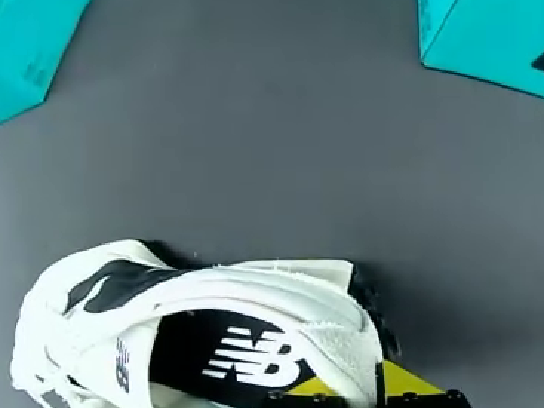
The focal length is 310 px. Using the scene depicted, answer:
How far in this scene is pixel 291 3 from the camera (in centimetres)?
25.4

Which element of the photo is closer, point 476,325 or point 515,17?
point 515,17

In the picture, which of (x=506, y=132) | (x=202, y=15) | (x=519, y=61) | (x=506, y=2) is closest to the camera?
(x=506, y=2)

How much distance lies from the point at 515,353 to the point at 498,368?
0.064 feet

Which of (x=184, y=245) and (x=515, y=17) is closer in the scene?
(x=515, y=17)

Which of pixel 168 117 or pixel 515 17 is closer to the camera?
pixel 515 17

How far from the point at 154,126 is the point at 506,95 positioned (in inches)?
12.08

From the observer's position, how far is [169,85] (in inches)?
10.24

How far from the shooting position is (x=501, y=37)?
155 mm

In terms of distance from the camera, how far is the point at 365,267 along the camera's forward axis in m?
0.209

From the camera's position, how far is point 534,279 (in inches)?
7.12

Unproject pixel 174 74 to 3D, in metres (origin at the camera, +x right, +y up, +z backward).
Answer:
(-0.096, 0.117, -0.261)

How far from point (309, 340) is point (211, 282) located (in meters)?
0.043

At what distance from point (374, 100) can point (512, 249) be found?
6.44 inches

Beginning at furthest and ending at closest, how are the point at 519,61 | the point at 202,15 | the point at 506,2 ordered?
the point at 202,15 > the point at 519,61 > the point at 506,2

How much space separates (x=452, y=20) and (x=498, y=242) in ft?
0.569

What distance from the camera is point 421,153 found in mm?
213

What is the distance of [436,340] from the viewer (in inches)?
7.51

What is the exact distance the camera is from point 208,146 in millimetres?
243

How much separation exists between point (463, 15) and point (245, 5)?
0.198 meters

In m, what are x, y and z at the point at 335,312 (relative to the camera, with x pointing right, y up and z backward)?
(0.022, -0.039, -0.106)

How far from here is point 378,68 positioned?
22.9 centimetres

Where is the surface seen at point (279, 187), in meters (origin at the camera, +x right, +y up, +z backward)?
(0.005, 0.012, -0.228)
